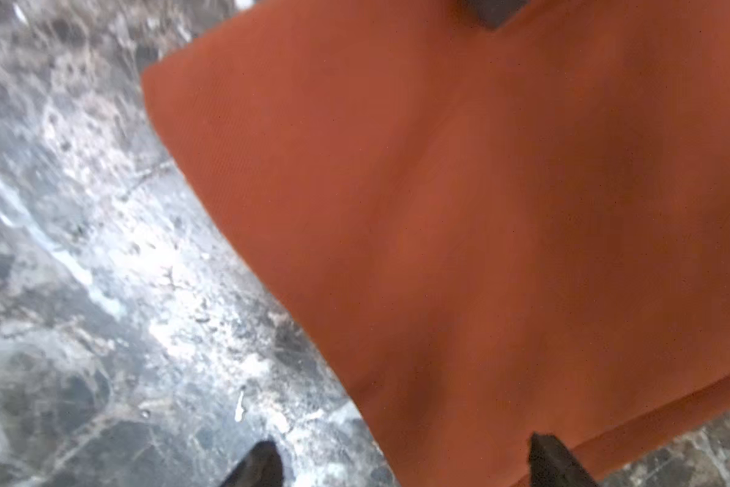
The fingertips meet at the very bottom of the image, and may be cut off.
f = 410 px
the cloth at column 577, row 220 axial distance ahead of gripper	6.0 centimetres
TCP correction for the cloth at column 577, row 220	right: 5.6 centimetres, up: 2.9 centimetres
